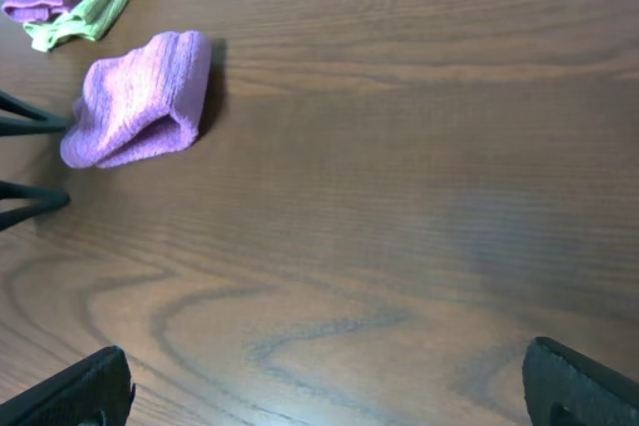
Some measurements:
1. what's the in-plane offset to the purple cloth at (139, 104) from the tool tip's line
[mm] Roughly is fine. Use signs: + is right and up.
(-159, 18)
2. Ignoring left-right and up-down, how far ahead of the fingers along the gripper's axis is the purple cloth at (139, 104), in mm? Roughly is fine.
300
